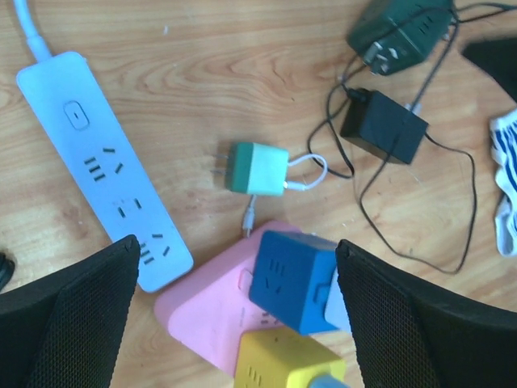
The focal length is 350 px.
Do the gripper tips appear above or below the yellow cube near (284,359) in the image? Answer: above
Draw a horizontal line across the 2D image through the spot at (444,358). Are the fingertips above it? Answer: yes
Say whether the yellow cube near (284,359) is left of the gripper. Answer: no
